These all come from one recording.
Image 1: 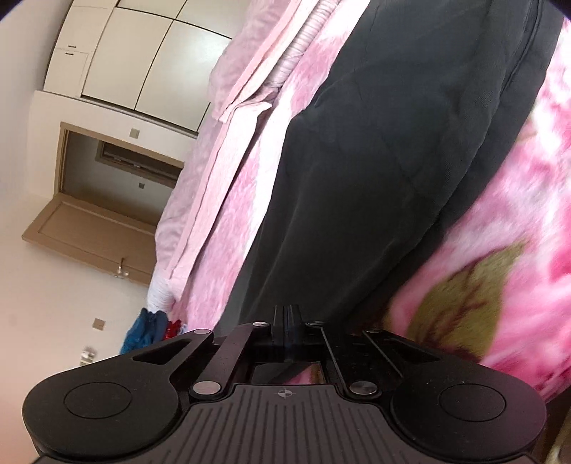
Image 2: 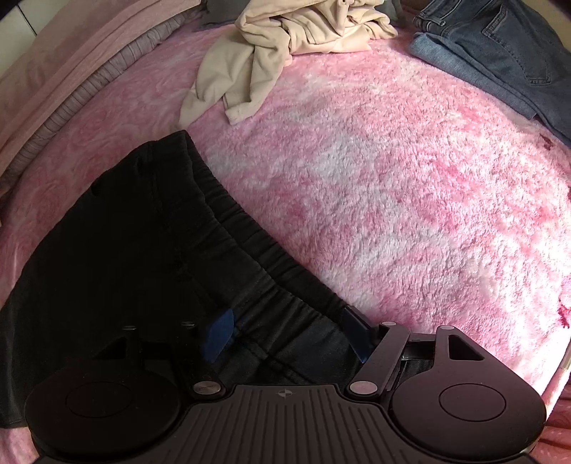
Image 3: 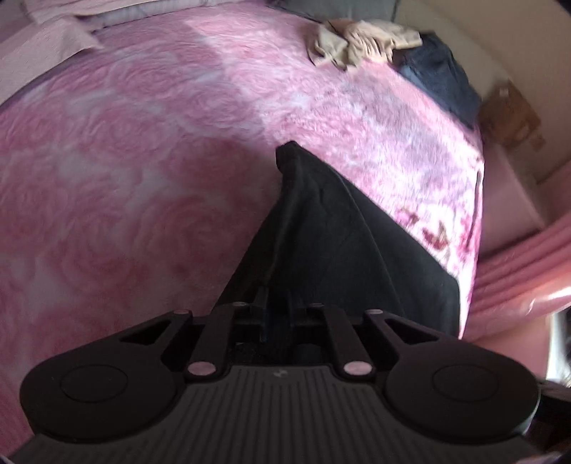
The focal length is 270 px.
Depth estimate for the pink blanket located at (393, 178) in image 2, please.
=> about 0.2 metres
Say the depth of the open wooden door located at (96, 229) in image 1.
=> about 2.2 metres
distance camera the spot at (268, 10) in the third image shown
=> about 0.6 metres
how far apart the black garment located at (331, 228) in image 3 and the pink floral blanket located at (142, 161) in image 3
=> about 0.2 metres
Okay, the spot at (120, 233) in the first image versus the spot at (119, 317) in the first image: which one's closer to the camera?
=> the spot at (119, 317) in the first image
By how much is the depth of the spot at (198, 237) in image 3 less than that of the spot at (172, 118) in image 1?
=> 1.8 metres
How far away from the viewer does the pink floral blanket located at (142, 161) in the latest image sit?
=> about 0.3 metres
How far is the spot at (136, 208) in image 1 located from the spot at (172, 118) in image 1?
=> about 2.3 metres
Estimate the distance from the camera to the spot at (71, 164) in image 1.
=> about 2.5 metres
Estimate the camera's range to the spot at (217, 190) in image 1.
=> about 0.8 metres
